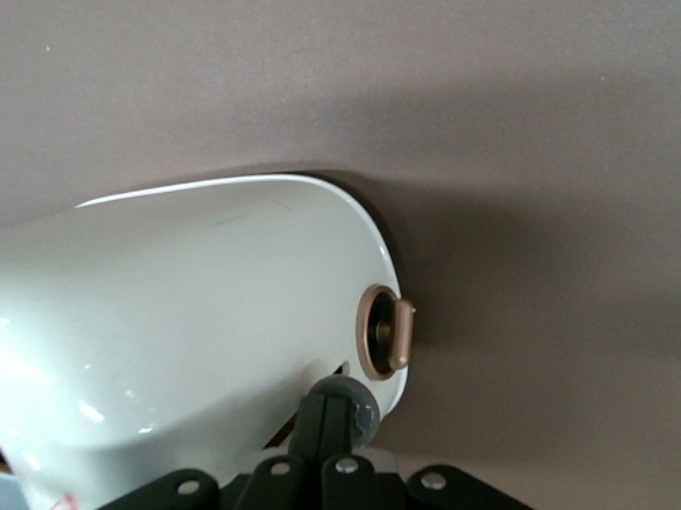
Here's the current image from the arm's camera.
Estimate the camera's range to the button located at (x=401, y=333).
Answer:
The distance from the camera to the button located at (x=401, y=333) comes out to 21.6 cm.
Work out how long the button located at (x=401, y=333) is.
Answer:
The estimated length of the button located at (x=401, y=333) is 3.9 cm.
